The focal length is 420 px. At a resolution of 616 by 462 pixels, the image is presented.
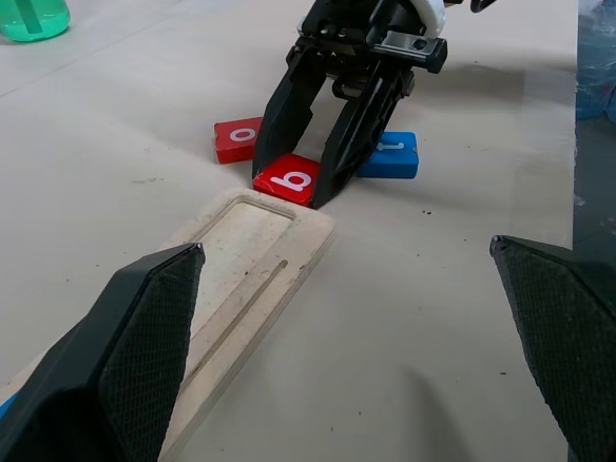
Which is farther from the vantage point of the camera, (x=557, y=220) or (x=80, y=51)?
(x=80, y=51)

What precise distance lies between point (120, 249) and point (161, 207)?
3.1 centimetres

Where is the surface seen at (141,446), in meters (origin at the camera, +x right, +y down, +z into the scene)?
(-0.027, 0.035, 0.067)

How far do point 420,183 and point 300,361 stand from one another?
113mm

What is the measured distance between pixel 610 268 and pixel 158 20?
0.476m

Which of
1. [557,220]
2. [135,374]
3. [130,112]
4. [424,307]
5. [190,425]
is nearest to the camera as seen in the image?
[135,374]

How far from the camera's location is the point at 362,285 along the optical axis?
6.43 inches

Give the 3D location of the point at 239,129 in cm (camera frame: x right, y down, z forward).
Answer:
(-3.9, -5.9, 24.0)

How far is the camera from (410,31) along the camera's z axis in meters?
0.202

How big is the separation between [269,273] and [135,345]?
9.9cm

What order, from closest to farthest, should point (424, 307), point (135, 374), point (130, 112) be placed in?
point (135, 374), point (424, 307), point (130, 112)

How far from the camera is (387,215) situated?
192mm

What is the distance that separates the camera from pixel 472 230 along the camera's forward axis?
18.2 centimetres

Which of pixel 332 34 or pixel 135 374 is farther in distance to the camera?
pixel 332 34

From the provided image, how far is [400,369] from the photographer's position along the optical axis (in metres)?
0.136

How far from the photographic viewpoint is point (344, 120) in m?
0.198

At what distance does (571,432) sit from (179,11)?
512mm

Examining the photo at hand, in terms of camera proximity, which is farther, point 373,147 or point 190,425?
point 373,147

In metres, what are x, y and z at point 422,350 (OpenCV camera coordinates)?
(0.039, 0.041, 0.141)

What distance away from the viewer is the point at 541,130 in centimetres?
24.0

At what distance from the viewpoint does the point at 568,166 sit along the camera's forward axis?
0.700 ft

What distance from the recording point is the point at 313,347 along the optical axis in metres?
0.144

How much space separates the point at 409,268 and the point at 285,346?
6.0cm
